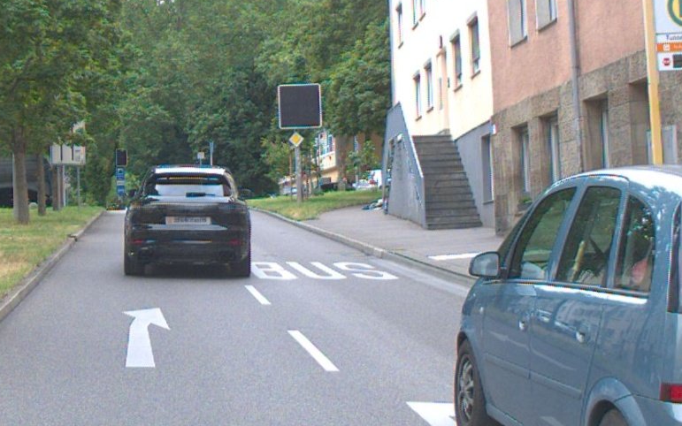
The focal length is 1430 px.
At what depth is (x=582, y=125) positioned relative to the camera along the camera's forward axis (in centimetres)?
2307

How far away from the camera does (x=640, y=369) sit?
19.2 ft

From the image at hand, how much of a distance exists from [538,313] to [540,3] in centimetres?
1877

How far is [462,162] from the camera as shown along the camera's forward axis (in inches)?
1481

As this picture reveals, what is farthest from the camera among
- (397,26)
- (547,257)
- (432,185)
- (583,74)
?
(397,26)

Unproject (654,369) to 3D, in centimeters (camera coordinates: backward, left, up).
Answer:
(-579, -122, -58)

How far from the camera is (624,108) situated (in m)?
21.2

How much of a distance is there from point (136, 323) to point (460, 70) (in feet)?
76.5

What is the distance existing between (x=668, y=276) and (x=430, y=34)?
3693 cm

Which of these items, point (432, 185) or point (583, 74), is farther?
point (432, 185)

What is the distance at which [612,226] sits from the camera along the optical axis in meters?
6.40

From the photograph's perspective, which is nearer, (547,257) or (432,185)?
(547,257)

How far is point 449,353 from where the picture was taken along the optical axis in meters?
13.0

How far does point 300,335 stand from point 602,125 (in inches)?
401

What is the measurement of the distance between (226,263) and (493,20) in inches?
383

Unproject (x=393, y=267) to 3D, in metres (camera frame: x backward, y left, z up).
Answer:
(-25.38, -0.90, -0.91)

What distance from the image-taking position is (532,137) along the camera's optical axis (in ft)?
85.0

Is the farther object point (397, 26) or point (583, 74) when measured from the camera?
point (397, 26)

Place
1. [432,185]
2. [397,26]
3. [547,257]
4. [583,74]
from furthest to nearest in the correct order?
[397,26], [432,185], [583,74], [547,257]

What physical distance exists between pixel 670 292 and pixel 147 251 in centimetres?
1563

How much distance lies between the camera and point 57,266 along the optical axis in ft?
78.3

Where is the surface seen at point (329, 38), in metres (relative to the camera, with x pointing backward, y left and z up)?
(-60.21, 0.47, 7.00)

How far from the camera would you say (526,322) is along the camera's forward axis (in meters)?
7.60
